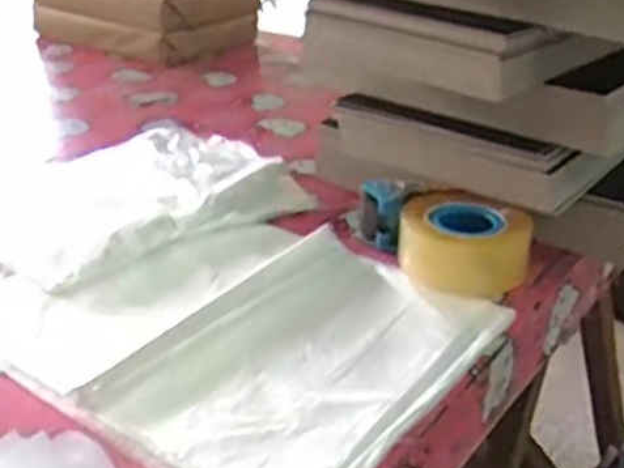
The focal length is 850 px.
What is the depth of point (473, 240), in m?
0.817
